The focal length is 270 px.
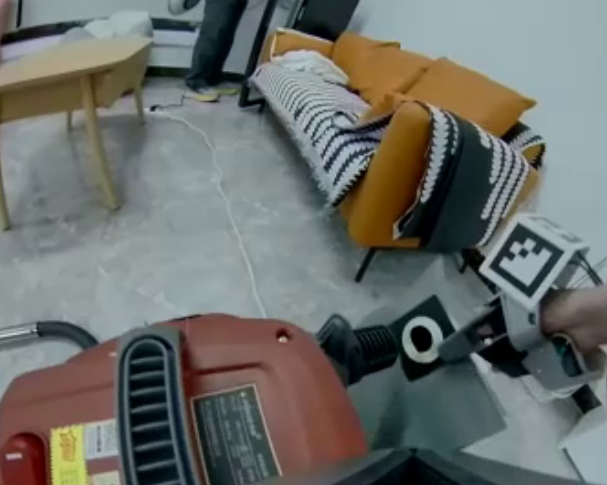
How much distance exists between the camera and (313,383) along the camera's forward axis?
16.9 centimetres

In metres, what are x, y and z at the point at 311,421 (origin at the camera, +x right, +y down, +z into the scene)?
(-0.001, 0.106, 0.149)

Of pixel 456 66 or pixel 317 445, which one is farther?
pixel 456 66

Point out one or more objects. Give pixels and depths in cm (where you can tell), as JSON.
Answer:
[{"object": "orange sofa", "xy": [428, 108], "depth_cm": 58.5}, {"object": "wooden table", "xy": [63, 75]}, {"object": "black inlet stub", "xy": [355, 350], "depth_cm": 23.5}]

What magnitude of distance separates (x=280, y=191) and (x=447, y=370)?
1.08 metres

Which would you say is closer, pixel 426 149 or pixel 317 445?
pixel 317 445

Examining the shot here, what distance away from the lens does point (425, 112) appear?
58.1cm

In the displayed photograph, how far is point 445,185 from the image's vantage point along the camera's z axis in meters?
0.65

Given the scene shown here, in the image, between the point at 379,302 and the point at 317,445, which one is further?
the point at 379,302

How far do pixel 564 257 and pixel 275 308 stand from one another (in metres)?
0.69

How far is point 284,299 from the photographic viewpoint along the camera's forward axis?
0.79m

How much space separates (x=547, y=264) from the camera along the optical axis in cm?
16.6

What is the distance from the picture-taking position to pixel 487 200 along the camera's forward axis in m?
0.73

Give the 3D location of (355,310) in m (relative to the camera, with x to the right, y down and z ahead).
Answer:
(0.149, 0.199, 0.807)

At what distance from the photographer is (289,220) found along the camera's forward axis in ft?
3.60

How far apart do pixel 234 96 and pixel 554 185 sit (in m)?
2.26

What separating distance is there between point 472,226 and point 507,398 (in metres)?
0.59

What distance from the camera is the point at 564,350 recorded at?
6.20 inches
